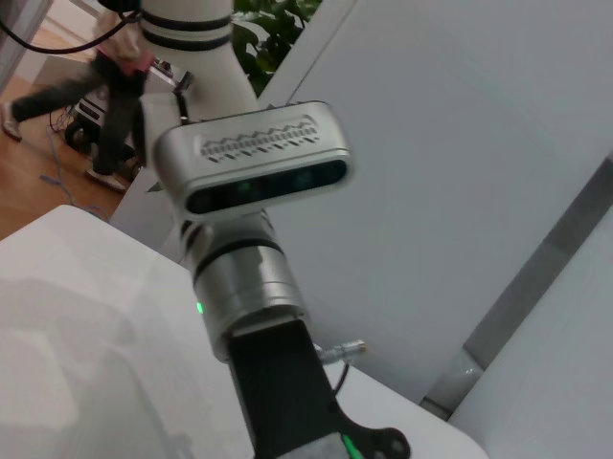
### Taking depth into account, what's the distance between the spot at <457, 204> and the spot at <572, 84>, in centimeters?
18.5cm

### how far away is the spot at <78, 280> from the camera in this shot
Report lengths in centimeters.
46.7cm

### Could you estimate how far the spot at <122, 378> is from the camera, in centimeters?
39.0cm

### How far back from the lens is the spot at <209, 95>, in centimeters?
32.1cm

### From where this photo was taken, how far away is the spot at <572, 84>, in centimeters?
67.0cm

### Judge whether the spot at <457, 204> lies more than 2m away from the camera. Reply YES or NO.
NO

